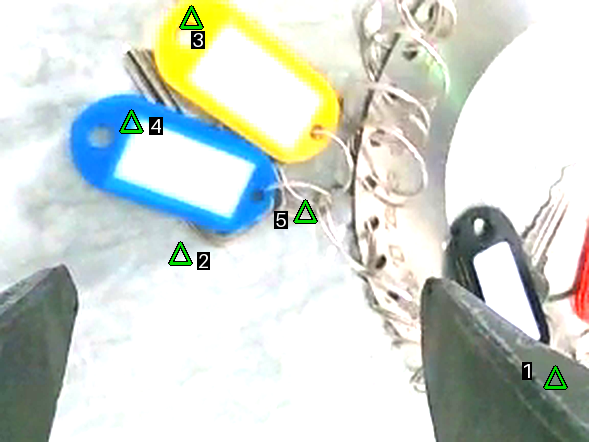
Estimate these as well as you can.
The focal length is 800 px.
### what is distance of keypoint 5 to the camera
Roughly 20.2 cm.

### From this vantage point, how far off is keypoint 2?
About 19.2 cm.

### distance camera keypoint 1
It's about 9.6 cm away.

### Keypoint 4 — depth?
It's 17.5 cm away.

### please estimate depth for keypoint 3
I'd say 17.2 cm.

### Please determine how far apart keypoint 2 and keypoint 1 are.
Roughly 11.3 cm in a straight line.

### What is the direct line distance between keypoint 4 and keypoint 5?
Around 5.1 cm.

